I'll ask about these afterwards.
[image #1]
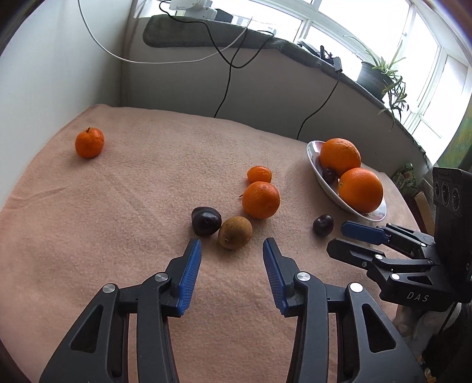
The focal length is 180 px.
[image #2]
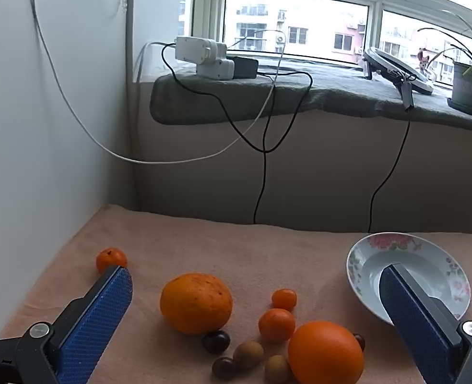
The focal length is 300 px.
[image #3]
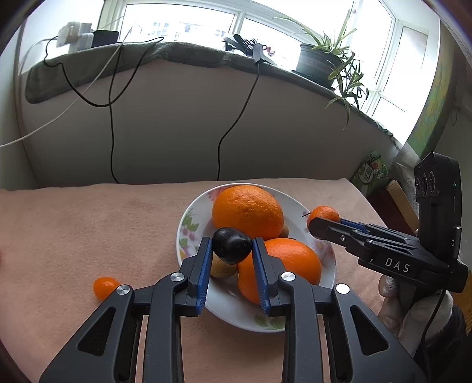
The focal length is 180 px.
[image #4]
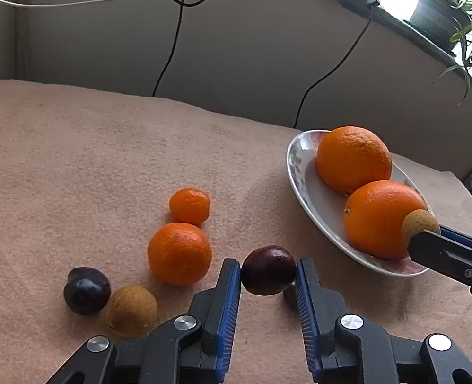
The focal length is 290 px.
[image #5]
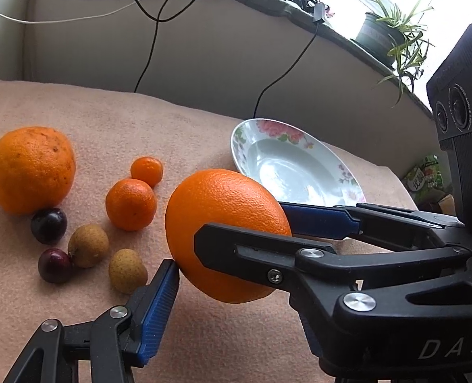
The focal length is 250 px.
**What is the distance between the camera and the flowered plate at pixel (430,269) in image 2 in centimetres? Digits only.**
34.1

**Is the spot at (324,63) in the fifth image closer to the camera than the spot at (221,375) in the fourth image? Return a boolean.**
False

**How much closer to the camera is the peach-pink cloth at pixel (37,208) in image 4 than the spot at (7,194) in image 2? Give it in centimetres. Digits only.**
8.4

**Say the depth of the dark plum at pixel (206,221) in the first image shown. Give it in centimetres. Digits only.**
14.4

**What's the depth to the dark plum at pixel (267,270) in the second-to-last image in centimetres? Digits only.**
11.4

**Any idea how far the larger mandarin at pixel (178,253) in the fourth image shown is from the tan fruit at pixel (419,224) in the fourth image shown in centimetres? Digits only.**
13.4

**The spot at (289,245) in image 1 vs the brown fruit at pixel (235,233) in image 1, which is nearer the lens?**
brown fruit at pixel (235,233) in image 1

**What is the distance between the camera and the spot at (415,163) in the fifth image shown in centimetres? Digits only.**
75.1

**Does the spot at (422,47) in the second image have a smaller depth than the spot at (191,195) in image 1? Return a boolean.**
False

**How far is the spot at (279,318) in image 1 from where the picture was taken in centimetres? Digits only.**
11.7

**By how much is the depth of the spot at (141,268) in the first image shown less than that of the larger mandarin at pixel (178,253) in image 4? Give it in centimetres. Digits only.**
3.4

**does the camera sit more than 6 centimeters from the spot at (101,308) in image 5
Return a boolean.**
True

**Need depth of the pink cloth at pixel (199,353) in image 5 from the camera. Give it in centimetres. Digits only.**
12.7

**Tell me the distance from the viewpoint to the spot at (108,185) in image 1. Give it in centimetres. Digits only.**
15.4

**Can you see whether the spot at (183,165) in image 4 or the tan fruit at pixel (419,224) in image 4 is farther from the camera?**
spot at (183,165) in image 4

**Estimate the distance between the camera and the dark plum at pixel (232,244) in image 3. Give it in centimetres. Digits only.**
11.0

